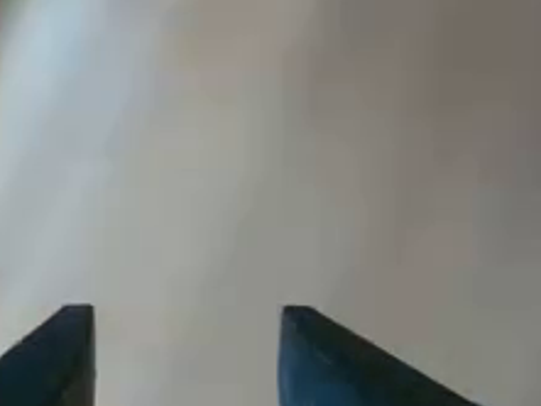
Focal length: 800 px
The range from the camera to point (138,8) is 14.8 inches.
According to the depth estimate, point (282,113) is 13.3 inches from the camera.
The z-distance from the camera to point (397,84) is 12.8 inches.
